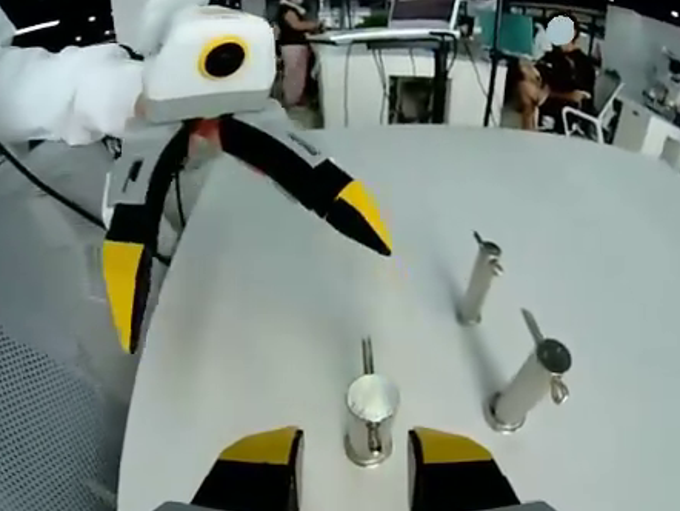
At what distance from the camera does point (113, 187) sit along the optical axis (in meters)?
0.134

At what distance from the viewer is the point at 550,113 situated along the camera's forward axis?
5.676 ft

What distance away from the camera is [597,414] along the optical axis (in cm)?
14.3

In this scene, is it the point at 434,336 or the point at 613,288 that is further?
the point at 613,288

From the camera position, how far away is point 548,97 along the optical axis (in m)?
1.682

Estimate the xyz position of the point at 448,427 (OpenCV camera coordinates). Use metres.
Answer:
(0.061, 0.094, 0.155)

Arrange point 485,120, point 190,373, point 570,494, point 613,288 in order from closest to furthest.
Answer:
point 570,494
point 190,373
point 613,288
point 485,120

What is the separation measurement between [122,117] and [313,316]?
8.22 inches

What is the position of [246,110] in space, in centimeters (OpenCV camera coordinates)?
(-5.8, -9.2, 18.5)

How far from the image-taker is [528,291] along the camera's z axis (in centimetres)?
23.0

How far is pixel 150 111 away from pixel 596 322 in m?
0.341

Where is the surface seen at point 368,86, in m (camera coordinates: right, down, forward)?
(0.187, -1.125, 1.962)

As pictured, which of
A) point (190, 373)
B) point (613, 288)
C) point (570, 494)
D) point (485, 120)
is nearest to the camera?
point (570, 494)

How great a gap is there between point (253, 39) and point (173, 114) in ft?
0.198

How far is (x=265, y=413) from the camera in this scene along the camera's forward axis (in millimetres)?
167

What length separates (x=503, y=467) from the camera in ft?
0.435

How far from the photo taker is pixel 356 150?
1.467 ft

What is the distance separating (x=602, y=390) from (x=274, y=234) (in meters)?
0.300

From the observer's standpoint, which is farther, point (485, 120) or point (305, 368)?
point (485, 120)

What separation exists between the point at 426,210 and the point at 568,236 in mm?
160

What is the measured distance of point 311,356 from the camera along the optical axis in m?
0.197

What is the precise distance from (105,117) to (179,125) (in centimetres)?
9.5
